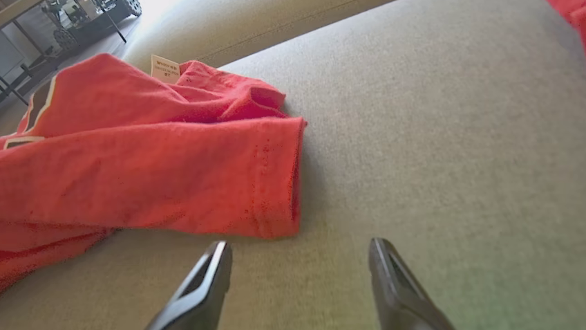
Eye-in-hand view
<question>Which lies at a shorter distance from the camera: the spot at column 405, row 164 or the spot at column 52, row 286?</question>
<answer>The spot at column 405, row 164, it seems.</answer>
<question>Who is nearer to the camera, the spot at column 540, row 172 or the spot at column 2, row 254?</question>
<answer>It's the spot at column 540, row 172.</answer>
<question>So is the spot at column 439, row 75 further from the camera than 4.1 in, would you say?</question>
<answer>yes</answer>
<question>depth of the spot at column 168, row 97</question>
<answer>7.4 in or so.</answer>
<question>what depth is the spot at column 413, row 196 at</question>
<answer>Somewhere near 5.8 in.</answer>
